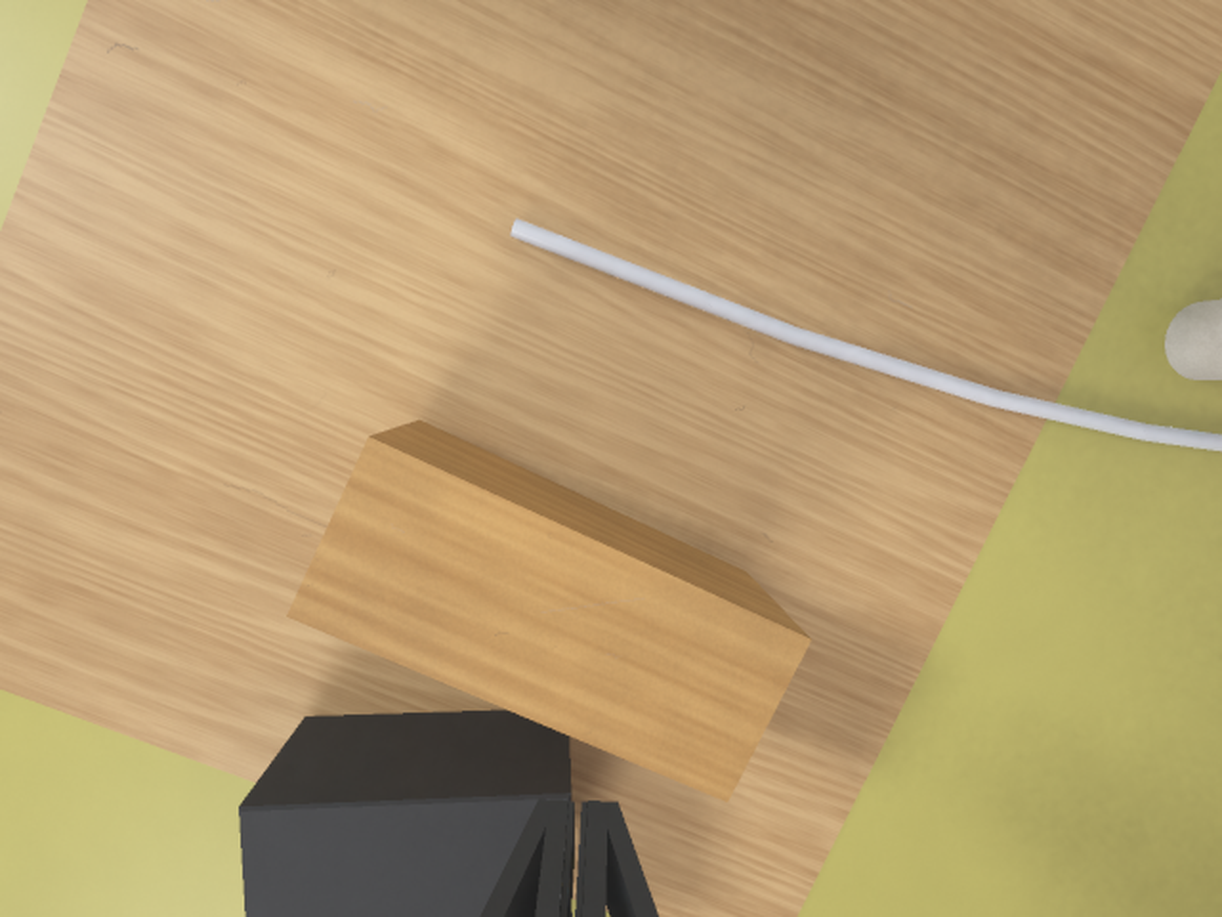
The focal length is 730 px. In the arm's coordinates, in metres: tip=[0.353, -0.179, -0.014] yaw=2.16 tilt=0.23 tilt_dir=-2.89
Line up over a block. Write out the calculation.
Block: pixel (550, 606)
Going straight down, the gripper lands at: (568, 630)
Gap right in the picture ≈ -0.005 m
Gap up in the picture ≈ 0.006 m
Picture right, in the arm's axes = (cos(yaw), sin(yaw)) = (cos(2.16), sin(2.16)) = (-0.556, 0.831)
Picture up, in the arm's axes = (-sin(yaw), cos(yaw)) = (-0.831, -0.556)
Move = gap right × picture right + gap up × picture up = -0.005 × (-0.556, 0.831) + 0.006 × (-0.831, -0.556) = (-0.002, -0.007) m
New position = tip + move = (0.353, -0.179) + (-0.002, -0.007) = (0.351, -0.186) m
Length of the move = √((-0.002)² + (-0.007)²) = 0.007 m
Lined up to begin with (within 0.02 m)? 0.007 < 0.02, so yes
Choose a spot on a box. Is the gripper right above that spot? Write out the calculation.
Box: pixel (396, 812)
Going straight down, the gripper lands at: (568, 630)
Gap right in the picture ≈ -0.041 m
Gap up in the picture ≈ -0.048 m
Picture right, in the arm's axes = (cos(yaw), sin(yaw)) = (cos(2.16), sin(2.16)) = (-0.556, 0.831)
Picture up, in the arm's axes = (-sin(yaw), cos(yaw)) = (-0.831, -0.556)
Move = gap right × picture right + gap up × picture up = -0.041 × (-0.556, 0.831) + (-0.048) × (-0.831, -0.556) = (0.063, -0.007) m
New position = tip + move = (0.353, -0.179) + (0.063, -0.007) = (0.416, -0.186) m
Length of the move = √(0.063² + (-0.007)²) = 0.063 m
Lined up (within 0.02 m)? 0.063 ≥ 0.02, so no
